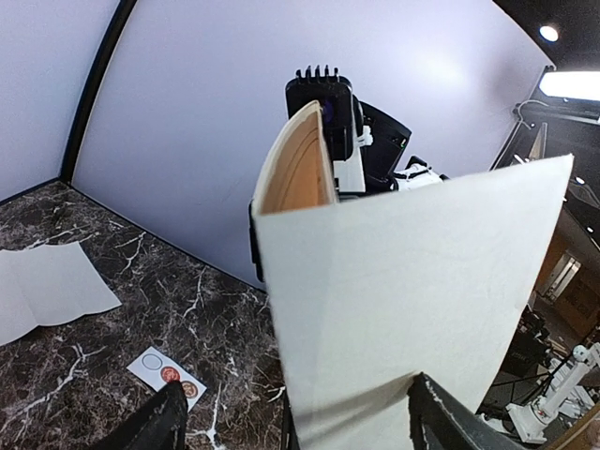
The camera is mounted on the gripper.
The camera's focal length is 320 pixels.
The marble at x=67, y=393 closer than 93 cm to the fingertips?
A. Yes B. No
A. Yes
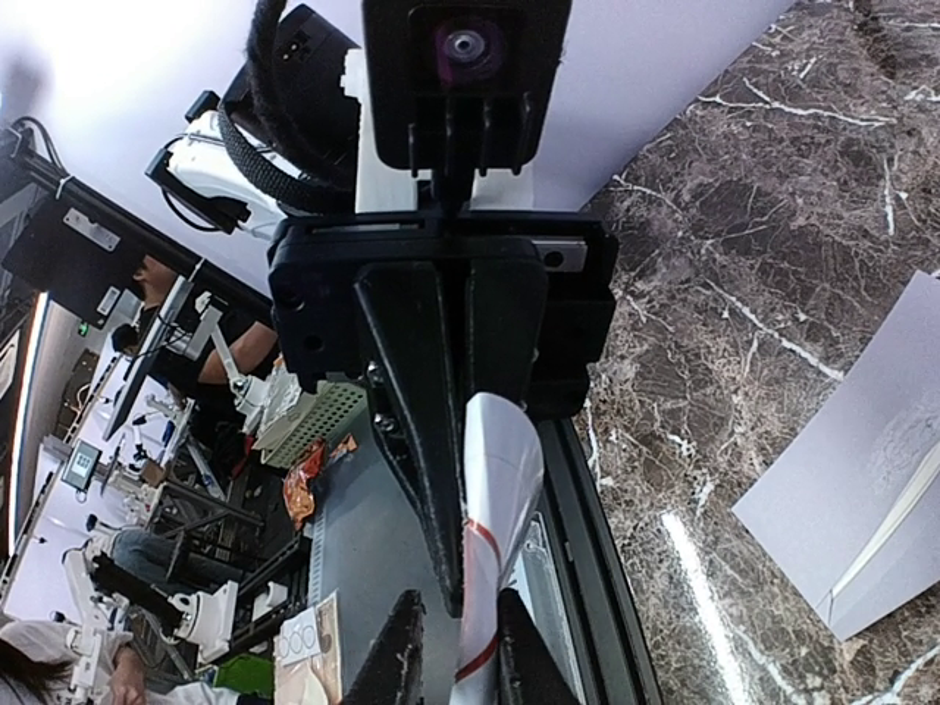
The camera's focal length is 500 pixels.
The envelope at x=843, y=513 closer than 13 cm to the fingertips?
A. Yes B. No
B. No
